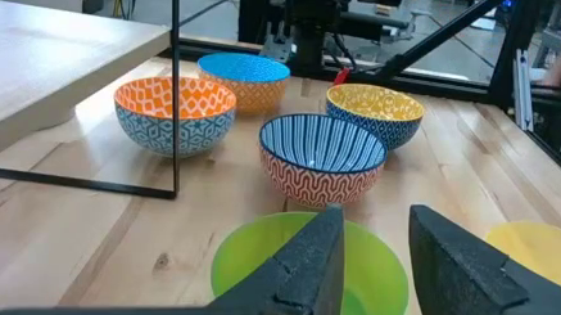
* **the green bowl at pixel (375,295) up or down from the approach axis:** down
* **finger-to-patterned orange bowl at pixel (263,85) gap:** 43.7 centimetres
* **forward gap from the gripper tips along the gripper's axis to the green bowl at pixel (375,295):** 14.3 centimetres
